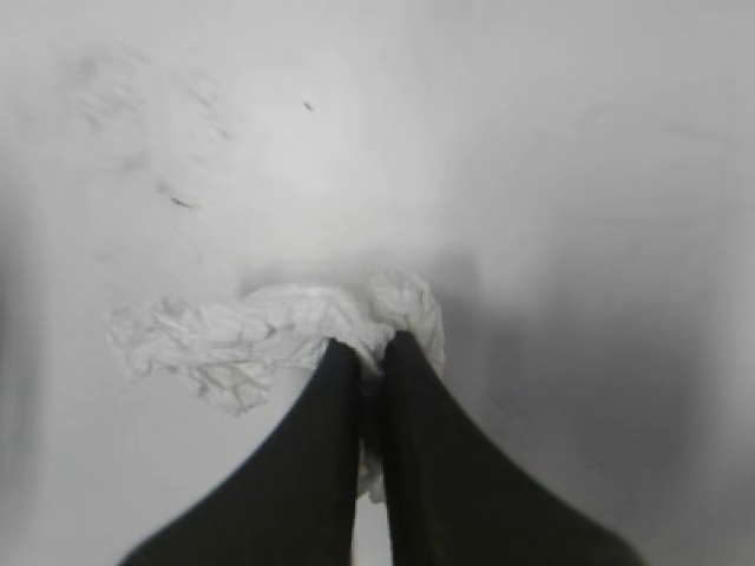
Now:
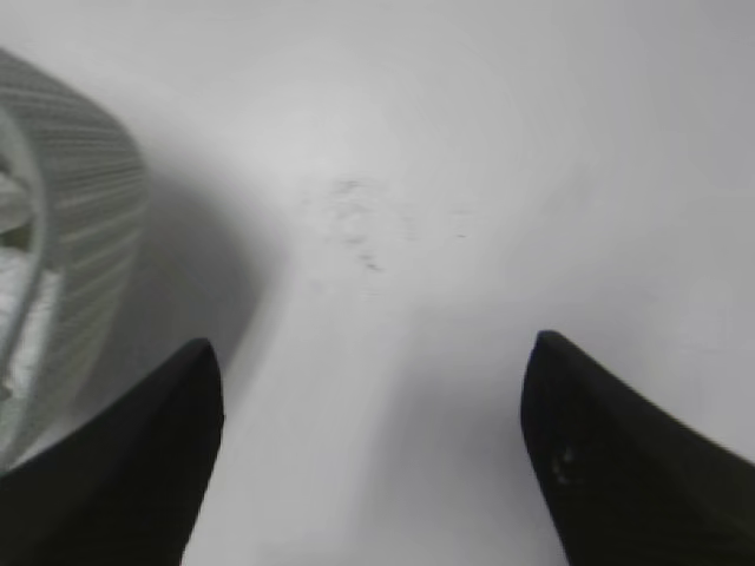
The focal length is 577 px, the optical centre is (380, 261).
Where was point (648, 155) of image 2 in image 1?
out of view
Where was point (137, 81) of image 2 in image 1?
out of view
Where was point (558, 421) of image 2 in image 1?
on the gripper
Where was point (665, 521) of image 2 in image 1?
on the gripper
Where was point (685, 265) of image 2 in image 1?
[587, 68]
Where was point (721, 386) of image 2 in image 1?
[701, 258]
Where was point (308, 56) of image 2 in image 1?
out of view
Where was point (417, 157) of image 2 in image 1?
[90, 22]
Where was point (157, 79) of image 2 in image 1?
out of view
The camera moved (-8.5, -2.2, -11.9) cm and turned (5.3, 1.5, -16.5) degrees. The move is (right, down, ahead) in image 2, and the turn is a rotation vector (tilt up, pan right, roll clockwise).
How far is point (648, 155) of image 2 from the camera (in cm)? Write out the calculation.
Same point in image 1: out of view, so can't triangulate
Depth ≈ 28.0 cm
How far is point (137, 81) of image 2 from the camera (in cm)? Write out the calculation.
Same point in image 1: out of view, so can't triangulate
Depth ≈ 30.3 cm
